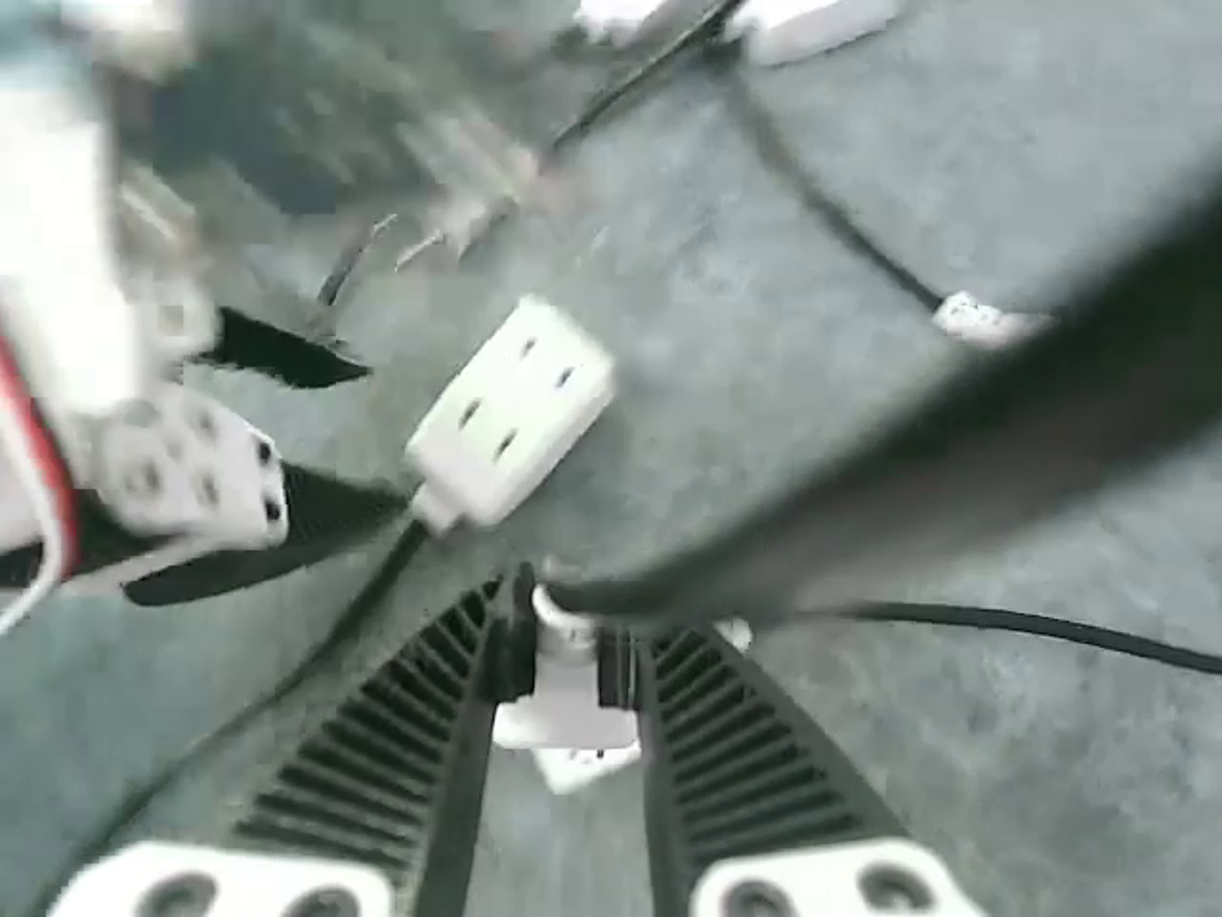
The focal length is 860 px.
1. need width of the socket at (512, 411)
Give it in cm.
Something like 3.4cm.
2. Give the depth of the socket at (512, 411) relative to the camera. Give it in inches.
Looks like 8.6in.
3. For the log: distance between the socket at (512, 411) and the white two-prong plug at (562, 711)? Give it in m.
0.105m
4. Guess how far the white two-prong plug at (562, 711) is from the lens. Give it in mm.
Approximately 126mm.
